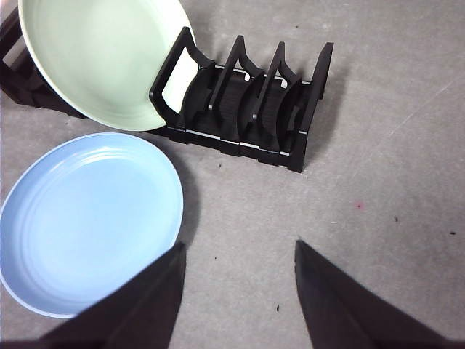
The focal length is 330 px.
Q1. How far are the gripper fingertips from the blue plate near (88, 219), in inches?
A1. 11.5 in.

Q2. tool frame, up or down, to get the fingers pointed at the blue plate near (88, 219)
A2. Down.

